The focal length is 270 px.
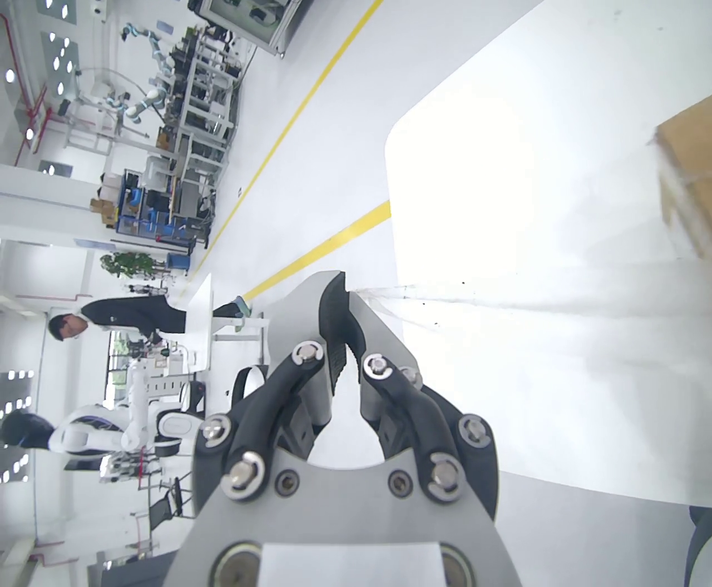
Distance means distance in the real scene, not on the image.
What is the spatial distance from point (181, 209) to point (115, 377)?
343.7 centimetres

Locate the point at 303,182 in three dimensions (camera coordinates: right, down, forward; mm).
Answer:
(-325, -878, 2043)

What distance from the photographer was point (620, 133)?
0.250m

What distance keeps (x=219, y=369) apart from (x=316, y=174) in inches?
106.54

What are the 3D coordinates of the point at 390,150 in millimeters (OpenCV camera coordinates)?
(89, -286, 516)

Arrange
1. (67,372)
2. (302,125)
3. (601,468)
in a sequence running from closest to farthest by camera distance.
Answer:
(601,468)
(302,125)
(67,372)

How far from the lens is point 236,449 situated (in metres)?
0.065

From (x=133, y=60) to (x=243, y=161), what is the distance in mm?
3067

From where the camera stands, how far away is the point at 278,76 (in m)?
2.629

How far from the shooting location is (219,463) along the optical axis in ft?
0.211

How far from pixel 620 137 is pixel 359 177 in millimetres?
1400

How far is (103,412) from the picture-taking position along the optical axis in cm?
125.0

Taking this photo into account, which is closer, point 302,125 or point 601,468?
point 601,468

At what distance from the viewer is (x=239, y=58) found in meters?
3.843

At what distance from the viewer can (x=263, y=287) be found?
97.10 inches

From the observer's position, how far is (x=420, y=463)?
0.062 meters

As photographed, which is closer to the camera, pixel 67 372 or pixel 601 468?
pixel 601 468

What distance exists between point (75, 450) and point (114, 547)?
250.05 inches

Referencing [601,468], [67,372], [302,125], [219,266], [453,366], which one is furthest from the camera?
[67,372]

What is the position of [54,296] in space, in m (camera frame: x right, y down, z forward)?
(-5.707, 0.015, 4.807)

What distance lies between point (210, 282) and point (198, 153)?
3678mm

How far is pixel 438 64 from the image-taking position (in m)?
1.157

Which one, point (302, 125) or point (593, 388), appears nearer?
point (593, 388)
